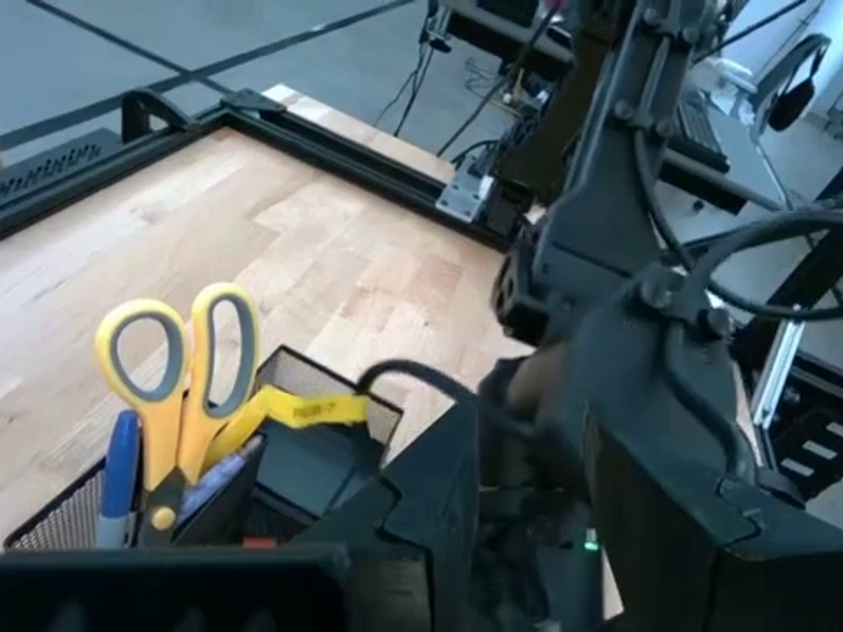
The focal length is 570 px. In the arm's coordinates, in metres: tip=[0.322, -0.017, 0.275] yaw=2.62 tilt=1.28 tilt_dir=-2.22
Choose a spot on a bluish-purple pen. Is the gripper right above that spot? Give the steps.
Bluish-purple pen: pixel (120, 478)
Going straight down, the gripper lands: below the picture
Gap right in the picture ≈ -0.107 m
Gap up in the picture ≈ 0.080 m
Picture right, in the arm's axes = (cos(yaw), sin(yaw)) = (cos(2.62), sin(2.62)) = (-0.867, 0.498)
Picture up, in the arm's axes = (-sin(yaw), cos(yaw)) = (-0.498, -0.867)
Move = gap right × picture right + gap up × picture up = -0.107 × (-0.867, 0.498) + 0.080 × (-0.498, -0.867) = (0.053, -0.123) m
New position = tip + move = (0.322, -0.017) + (0.053, -0.123) = (0.375, -0.140) m
Distance to move = √(0.053² + (-0.123)²) = 0.134 m
Lined up (within 0.02 m)? 0.134 ≥ 0.02, so no
